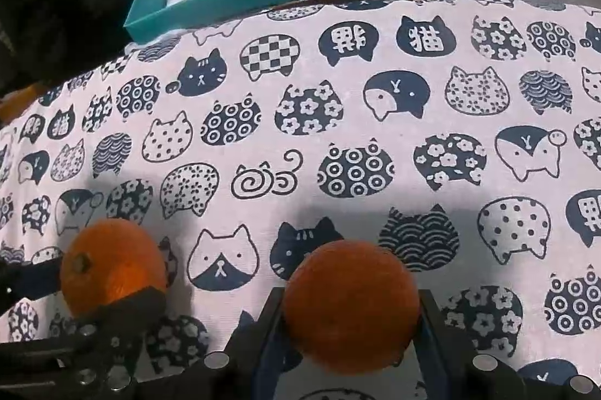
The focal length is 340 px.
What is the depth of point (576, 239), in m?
0.152
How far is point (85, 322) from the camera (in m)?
0.096
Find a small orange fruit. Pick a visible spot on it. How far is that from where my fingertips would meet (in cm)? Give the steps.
Where the fingertips would meet: at (352, 307), depth: about 12.9 cm
Small orange fruit: at (351, 303), depth: about 9.4 cm
Ahead = object depth - fingertip depth = 9.4 - 12.9 = -3.5 cm
Right of the fingertips: about -0.1 cm
Down from the fingertips: about -1.1 cm
Straight-line distance = sqrt(ahead^2 + right^2 + down^2) = sqrt((-3.5)^2 + (-0.1)^2 + (-1.1)^2) = 3.7 cm
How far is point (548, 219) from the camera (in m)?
0.160
